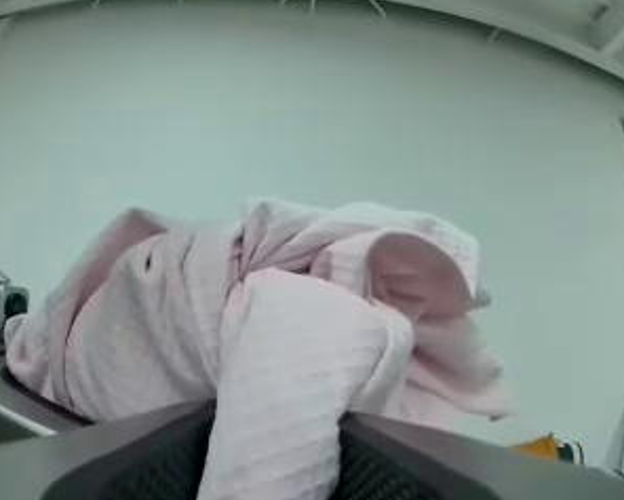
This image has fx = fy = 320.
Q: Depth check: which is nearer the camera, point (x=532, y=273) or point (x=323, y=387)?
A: Going with point (x=323, y=387).
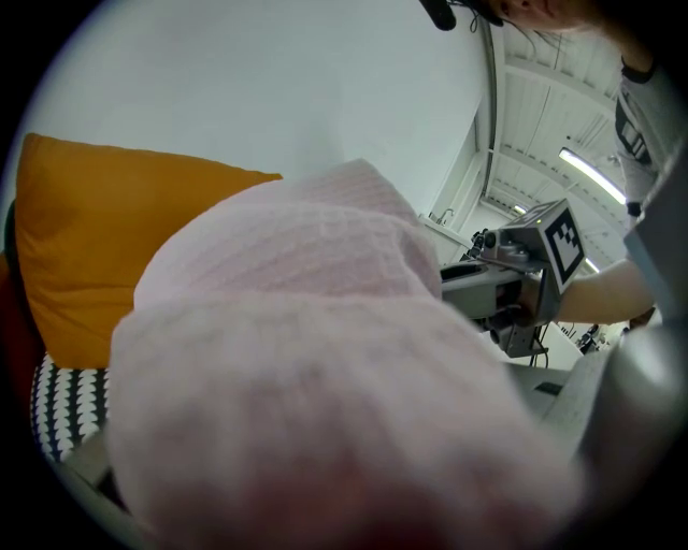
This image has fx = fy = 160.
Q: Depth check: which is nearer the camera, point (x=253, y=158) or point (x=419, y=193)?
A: Going with point (x=253, y=158).
